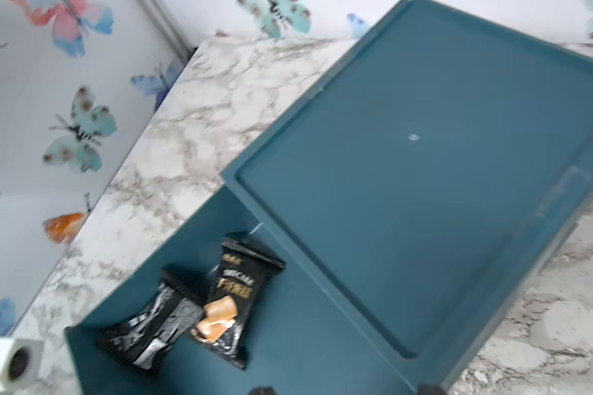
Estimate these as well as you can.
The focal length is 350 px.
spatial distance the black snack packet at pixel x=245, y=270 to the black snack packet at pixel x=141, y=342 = 9.0cm
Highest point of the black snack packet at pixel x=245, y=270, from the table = 17.3cm
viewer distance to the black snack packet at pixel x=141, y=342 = 26.2cm
